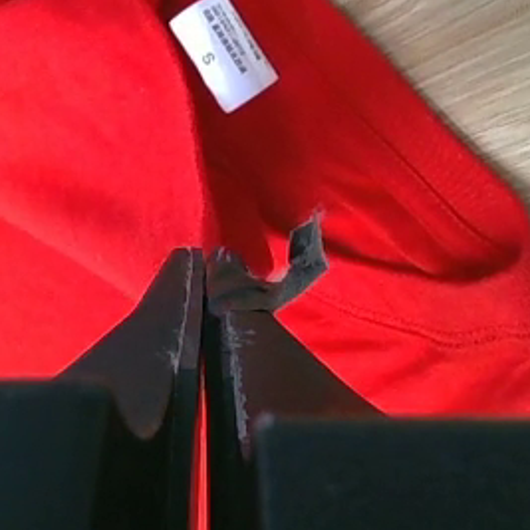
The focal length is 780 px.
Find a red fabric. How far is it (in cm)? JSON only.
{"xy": [30, 141], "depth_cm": 28.6}
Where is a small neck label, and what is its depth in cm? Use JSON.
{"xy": [211, 32], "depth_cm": 17.9}
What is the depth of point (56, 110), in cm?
26.8
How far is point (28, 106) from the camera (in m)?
0.28
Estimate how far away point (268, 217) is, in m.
0.24
